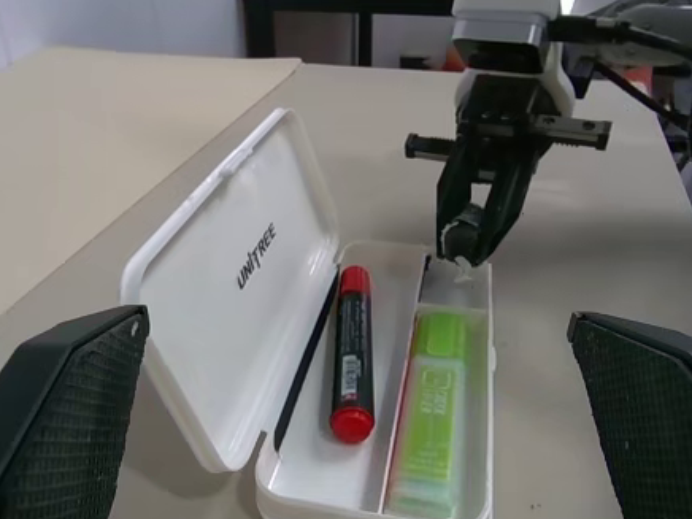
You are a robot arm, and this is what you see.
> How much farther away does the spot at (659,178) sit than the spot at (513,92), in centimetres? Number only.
15.2
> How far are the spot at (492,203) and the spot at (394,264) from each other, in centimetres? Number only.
6.7
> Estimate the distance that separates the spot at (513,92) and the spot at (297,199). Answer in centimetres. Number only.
12.2
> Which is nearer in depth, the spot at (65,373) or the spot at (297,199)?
spot at (65,373)
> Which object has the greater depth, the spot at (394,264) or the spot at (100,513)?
spot at (394,264)
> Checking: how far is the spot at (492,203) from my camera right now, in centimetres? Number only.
32.2
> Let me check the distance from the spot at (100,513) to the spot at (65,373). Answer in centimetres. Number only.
2.1
